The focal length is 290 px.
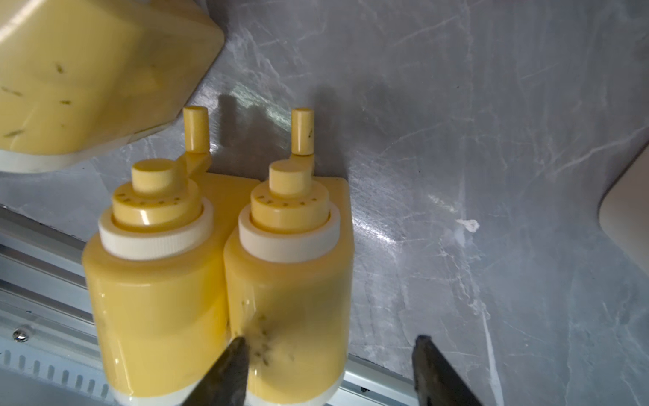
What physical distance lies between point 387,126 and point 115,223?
0.403ft

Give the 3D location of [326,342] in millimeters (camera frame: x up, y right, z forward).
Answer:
(-44, 1, 99)

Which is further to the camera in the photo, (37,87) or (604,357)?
(604,357)

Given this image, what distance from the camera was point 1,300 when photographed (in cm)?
21.5

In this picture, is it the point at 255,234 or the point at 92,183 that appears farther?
the point at 92,183

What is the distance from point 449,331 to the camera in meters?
0.203

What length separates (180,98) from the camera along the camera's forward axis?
0.138m

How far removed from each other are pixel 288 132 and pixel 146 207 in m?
0.081

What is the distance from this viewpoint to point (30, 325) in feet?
0.731

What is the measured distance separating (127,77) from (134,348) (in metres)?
0.082

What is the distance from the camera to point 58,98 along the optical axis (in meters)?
0.078

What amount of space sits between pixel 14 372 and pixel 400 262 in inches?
12.51

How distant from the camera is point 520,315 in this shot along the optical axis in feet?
0.637

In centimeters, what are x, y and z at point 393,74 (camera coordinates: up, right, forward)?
(6.0, 3.5, 13.9)

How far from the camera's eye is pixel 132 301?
0.093 metres

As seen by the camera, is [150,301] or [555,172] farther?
[555,172]

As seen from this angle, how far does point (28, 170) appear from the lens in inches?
3.50
